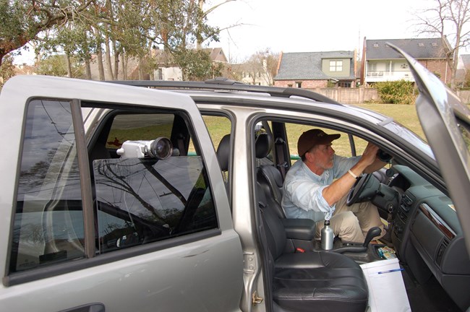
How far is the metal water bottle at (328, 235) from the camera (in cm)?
321.3
